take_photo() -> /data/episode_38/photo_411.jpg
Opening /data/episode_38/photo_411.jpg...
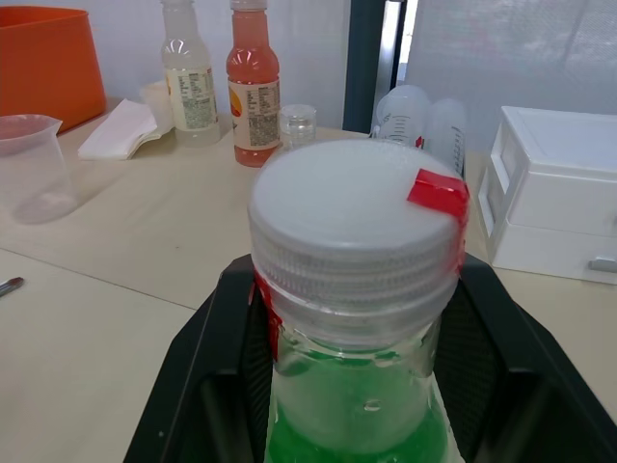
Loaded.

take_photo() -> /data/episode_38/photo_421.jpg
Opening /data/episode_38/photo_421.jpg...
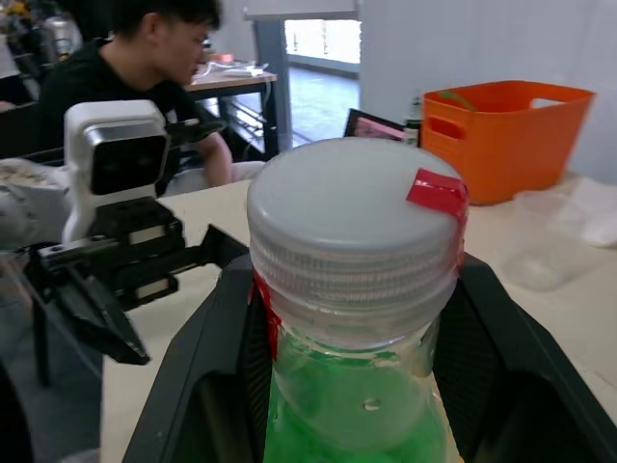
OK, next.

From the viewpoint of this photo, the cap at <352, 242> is fifty-six millimetres away.
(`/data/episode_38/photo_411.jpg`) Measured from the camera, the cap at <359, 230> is fifty-six millimetres away.
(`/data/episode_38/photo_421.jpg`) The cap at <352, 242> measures thirty-three millimetres across.
